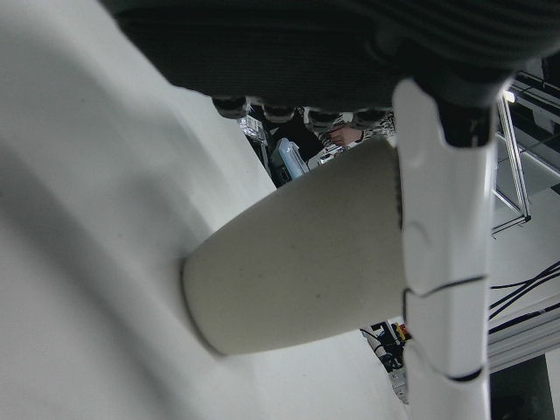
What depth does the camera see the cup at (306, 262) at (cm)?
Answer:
13.9 centimeters.
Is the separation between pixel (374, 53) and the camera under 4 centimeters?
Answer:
No.
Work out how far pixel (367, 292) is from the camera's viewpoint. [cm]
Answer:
13.6 centimeters.
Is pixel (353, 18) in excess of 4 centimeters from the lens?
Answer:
Yes.
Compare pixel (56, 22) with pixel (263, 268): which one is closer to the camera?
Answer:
Pixel (263, 268).
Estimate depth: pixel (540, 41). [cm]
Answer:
6.1 centimeters.
